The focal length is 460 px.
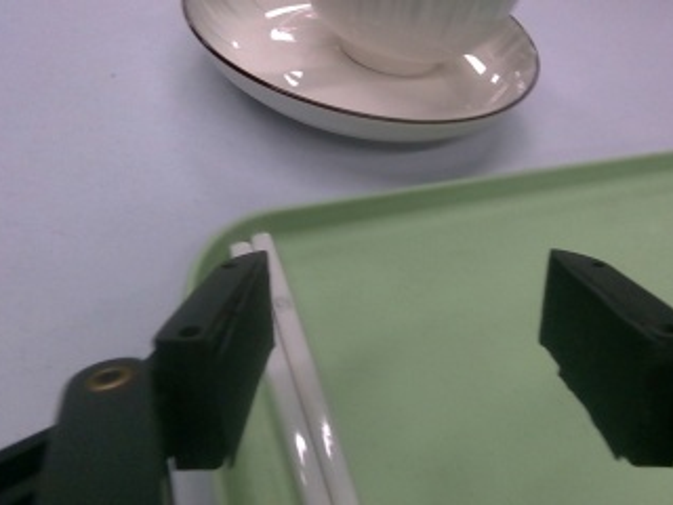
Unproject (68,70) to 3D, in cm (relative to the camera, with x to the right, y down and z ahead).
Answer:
(-12.4, -8.4, 21.8)

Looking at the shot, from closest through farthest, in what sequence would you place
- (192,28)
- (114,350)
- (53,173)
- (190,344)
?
1. (190,344)
2. (114,350)
3. (53,173)
4. (192,28)

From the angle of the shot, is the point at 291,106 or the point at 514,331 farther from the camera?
the point at 291,106

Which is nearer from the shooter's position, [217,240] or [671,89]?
[217,240]

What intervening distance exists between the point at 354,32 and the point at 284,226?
10.5cm

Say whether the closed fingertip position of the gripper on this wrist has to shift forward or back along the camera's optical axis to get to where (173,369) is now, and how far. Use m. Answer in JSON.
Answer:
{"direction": "back", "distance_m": 0.045}

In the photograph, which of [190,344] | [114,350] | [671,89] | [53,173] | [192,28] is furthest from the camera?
[671,89]

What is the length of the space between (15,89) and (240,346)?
0.194 meters

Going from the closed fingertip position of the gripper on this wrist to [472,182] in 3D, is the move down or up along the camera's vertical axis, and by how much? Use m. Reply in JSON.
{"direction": "up", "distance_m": 0.037}

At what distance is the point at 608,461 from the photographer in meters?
0.133

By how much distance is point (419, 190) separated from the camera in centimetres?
18.0

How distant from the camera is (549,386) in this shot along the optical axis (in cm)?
14.6

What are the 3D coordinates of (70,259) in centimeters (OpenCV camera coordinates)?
(-8.7, 0.2, 15.5)

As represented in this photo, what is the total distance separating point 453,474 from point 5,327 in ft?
0.444

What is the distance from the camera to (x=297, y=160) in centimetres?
20.1

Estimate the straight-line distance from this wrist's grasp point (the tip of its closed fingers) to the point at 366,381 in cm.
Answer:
4.2

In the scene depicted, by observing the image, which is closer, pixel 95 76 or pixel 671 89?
pixel 95 76

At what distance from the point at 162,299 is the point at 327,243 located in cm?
5.9

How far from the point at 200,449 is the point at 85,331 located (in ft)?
0.293

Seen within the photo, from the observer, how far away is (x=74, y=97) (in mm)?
206

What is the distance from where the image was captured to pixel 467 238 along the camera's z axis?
180mm

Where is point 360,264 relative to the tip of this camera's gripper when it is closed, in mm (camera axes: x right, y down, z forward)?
(-8, -3, 52)

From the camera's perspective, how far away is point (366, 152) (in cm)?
21.0

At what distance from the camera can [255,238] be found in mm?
160

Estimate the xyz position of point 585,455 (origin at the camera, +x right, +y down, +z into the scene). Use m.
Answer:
(0.076, 0.062, 0.134)

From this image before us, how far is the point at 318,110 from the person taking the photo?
18.2cm

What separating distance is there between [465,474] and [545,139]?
0.185 metres
